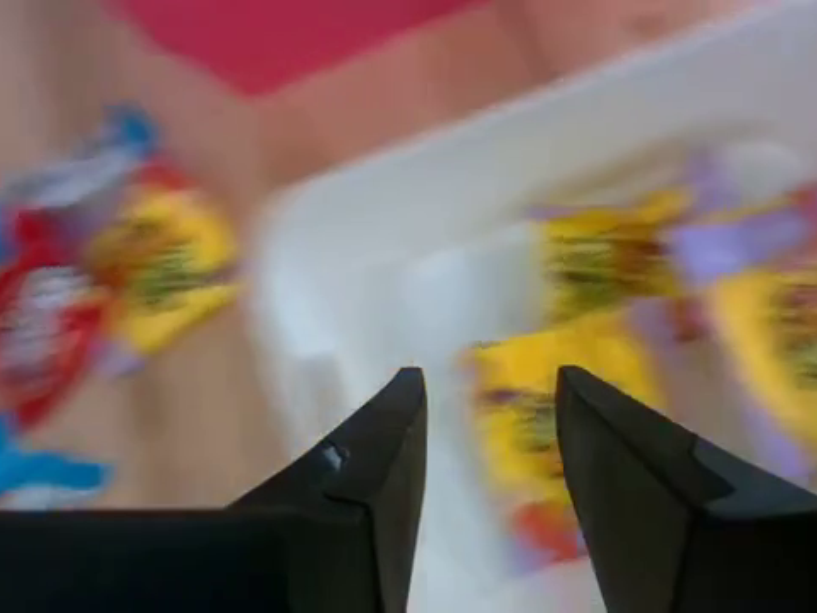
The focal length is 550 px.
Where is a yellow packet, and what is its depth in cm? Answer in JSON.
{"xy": [160, 256], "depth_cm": 22.4}
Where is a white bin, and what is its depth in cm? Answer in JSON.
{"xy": [395, 263], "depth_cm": 21.9}
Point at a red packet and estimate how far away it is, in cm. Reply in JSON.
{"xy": [21, 329], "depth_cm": 22.8}
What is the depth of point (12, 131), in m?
0.266
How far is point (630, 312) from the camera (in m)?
0.188
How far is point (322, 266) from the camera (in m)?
0.228
